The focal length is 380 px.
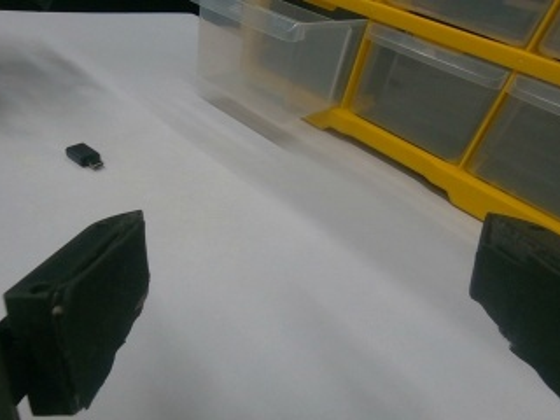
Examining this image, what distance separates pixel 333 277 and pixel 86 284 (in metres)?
0.17

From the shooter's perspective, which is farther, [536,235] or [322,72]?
[322,72]

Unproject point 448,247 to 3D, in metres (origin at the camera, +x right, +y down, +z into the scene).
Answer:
(0.117, 0.026, 0.267)

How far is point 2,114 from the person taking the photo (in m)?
0.28

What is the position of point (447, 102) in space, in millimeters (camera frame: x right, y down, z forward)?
(132, -85, 302)

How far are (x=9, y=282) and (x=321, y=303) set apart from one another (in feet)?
0.49

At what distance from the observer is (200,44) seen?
34.3 cm

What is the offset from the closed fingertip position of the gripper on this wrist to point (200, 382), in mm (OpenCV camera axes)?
(-39, 65, 43)

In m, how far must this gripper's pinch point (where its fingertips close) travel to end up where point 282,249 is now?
0.12

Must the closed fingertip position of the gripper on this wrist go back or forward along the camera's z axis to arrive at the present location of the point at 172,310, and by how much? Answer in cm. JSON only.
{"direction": "forward", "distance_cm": 6.7}

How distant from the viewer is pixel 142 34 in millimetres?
512

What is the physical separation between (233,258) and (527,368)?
0.535ft

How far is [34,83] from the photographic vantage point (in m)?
0.34

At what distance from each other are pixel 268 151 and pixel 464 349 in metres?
0.20

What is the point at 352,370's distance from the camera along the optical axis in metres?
0.17

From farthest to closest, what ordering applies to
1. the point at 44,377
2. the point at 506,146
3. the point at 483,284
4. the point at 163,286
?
the point at 506,146 > the point at 163,286 > the point at 483,284 > the point at 44,377

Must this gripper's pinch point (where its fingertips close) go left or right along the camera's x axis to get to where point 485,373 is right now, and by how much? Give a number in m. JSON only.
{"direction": "right", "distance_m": 0.095}

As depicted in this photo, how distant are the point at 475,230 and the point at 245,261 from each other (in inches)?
7.28

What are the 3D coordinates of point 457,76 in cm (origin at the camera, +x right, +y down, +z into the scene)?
(13.4, -10.1, 29.0)

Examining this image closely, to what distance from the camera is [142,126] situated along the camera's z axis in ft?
1.02

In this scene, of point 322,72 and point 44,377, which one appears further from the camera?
point 322,72

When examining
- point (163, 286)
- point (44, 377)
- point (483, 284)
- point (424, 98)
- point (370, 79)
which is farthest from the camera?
point (370, 79)

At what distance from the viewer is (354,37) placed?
324 millimetres

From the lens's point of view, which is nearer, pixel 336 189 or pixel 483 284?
pixel 483 284

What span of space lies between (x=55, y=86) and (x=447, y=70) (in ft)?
1.09

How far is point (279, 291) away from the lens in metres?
0.20

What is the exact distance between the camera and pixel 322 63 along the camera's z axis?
0.32m
